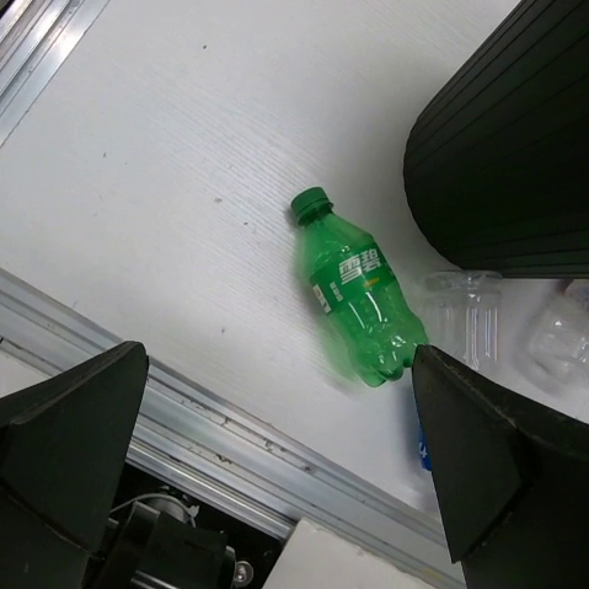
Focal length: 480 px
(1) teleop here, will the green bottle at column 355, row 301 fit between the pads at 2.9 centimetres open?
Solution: no
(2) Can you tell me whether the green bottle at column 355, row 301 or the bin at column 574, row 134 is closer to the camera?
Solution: the bin
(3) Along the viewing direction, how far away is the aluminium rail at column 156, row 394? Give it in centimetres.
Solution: around 38.0 centimetres
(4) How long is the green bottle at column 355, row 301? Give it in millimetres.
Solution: around 160 millimetres
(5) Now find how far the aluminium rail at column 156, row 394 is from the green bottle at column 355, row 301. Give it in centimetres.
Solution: around 17.2 centimetres
